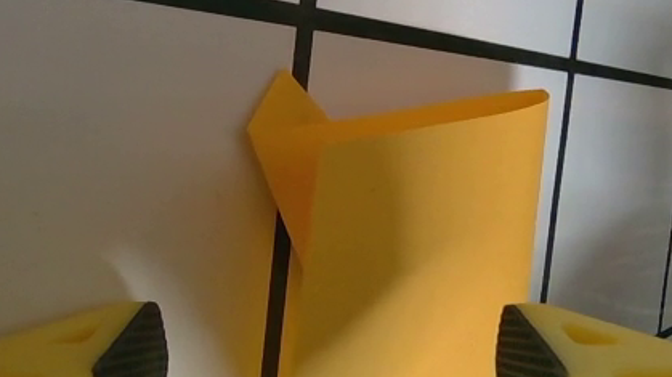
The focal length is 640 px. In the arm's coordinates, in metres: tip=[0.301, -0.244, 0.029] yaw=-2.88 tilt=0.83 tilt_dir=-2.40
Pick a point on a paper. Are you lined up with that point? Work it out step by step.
Paper: pixel (414, 243)
Spot straight below the gripper: (316, 323)
Error right in the image ≈ 0.022 m
Error up in the image ≈ 0.008 m
Image right, in the arm's axes = (cos(yaw), sin(yaw)) = (cos(-2.88), sin(-2.88)) = (-0.966, -0.259)
Image up, in the arm's axes = (-sin(yaw), cos(yaw)) = (0.259, -0.966)
Move = error right * image right + error up * image up = 0.022 * (-0.966, -0.259) + 0.008 * (0.259, -0.966) = (-0.019, -0.013) m
New position = tip + move = (0.301, -0.244) + (-0.019, -0.013) = (0.282, -0.257) m
Distance to move = sqrt((-0.019)^2 + (-0.013)^2) = 0.023 m
Lined up (within 0.02 m)? 0.023 >= 0.02, so no
